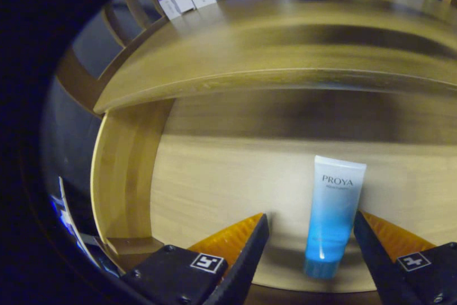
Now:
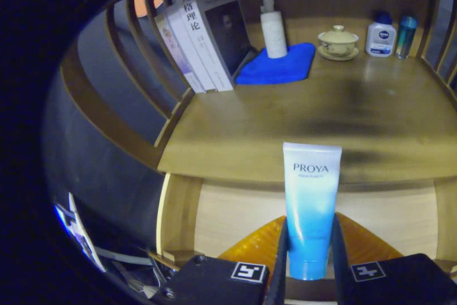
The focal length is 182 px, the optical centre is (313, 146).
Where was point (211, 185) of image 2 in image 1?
[173, 134]
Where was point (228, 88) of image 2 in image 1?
[210, 1]
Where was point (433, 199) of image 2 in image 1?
out of view
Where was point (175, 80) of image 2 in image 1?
[146, 7]
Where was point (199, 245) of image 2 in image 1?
[156, 231]
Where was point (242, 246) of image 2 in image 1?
on the gripper
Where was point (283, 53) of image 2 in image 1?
out of view
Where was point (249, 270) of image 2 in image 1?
on the gripper
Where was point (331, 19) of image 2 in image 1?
out of view
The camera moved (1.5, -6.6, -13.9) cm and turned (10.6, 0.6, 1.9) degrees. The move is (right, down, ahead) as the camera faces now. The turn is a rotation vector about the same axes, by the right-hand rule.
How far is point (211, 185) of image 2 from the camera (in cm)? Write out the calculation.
Same point in image 1: (173, 134)
Lens distortion: too large to triangulate
Depth by eye ≈ 33.0 cm
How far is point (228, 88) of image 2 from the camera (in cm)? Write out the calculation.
Same point in image 1: (210, 1)
Lens distortion: too large to triangulate
Depth by eye ≈ 30.1 cm
